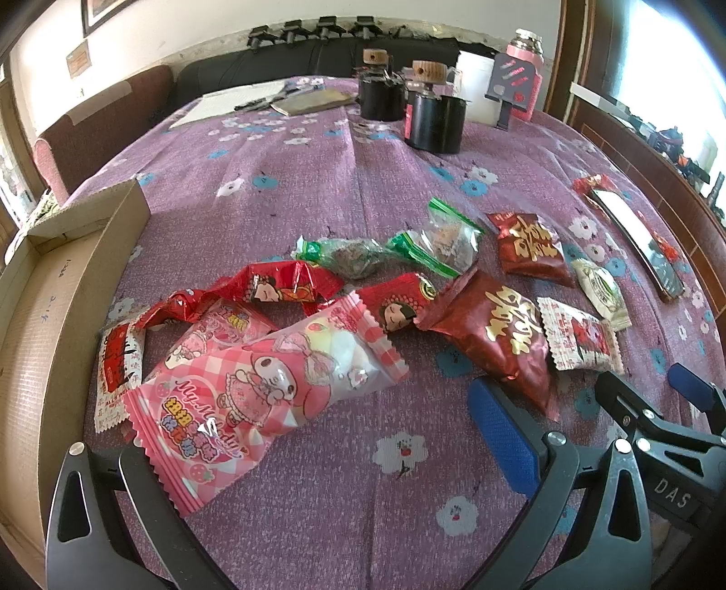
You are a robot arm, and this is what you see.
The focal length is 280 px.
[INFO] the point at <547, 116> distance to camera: 15.0 in.
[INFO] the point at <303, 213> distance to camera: 7.2 in.
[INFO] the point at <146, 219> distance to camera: 7.4 in.
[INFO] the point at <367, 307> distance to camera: 4.7 in.
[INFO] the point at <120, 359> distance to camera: 4.0 in.
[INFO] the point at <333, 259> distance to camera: 5.6 in.
